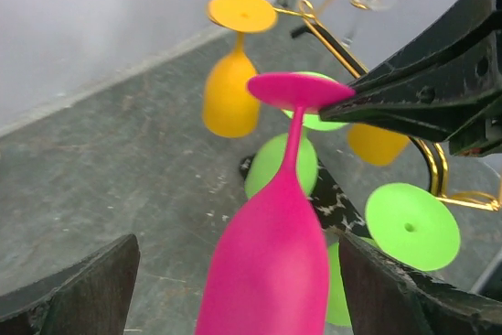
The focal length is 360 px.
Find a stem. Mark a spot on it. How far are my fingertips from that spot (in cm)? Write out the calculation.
Where the fingertips would meet: pixel (236, 236), depth ≈ 14.9 cm
Stem: pixel (290, 156), depth ≈ 23.4 cm
Ahead = object depth − fingertip depth = 23.4 − 14.9 = 8.5 cm
Right of the fingertips ≈ 3.4 cm
Down from the fingertips ≈ -4.1 cm
Total distance = √(ahead² + right² + down²) = √(8.5² + 3.4² + (-4.1)²) = 10.0 cm
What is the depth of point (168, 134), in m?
0.654
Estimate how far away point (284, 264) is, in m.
0.199
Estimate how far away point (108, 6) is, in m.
0.574
